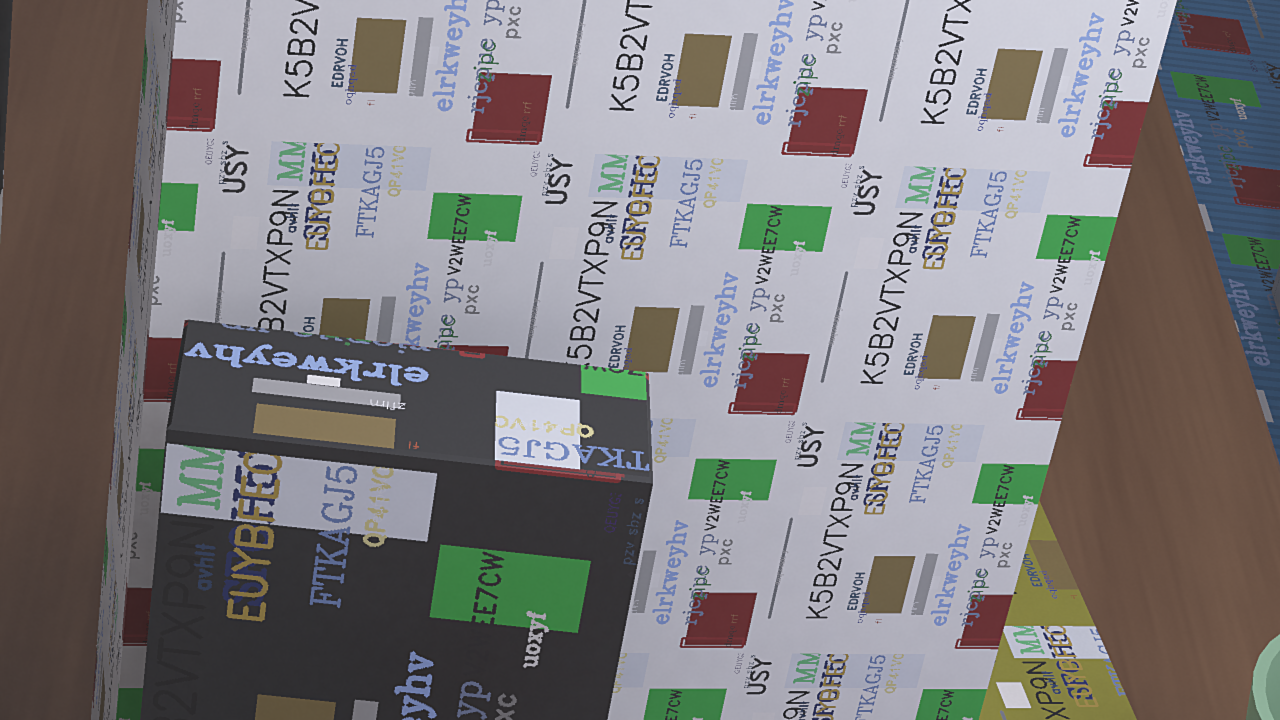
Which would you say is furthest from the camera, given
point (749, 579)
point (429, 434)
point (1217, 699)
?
point (1217, 699)

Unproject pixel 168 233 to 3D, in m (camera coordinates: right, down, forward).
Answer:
(-0.090, -0.024, 0.634)

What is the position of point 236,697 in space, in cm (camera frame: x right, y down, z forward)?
(-7.8, 6.5, 64.0)

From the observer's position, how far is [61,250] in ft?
3.255

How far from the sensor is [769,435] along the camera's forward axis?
68.9 cm

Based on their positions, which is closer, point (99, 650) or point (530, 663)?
point (530, 663)

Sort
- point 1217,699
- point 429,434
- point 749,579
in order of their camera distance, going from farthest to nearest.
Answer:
1. point 1217,699
2. point 749,579
3. point 429,434

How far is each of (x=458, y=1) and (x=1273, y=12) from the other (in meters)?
2.200

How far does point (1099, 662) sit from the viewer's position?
34.14 inches

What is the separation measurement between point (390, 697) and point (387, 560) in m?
0.033

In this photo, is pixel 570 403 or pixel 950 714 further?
pixel 950 714

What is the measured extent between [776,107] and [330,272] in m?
0.093

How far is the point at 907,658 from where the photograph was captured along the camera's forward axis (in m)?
0.732

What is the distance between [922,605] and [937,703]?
0.030 meters

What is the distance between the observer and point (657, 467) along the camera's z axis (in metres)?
0.689

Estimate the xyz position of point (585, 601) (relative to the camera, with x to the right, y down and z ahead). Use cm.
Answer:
(-1.0, 4.6, 62.8)

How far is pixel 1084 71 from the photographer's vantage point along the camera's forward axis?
650mm

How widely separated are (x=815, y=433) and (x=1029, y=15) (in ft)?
0.340

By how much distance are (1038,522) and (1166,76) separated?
1.743m

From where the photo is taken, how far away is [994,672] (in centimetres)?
85.7

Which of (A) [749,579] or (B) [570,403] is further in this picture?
(A) [749,579]

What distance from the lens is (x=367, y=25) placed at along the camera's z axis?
0.616 meters

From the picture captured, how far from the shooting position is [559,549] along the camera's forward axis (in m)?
0.621
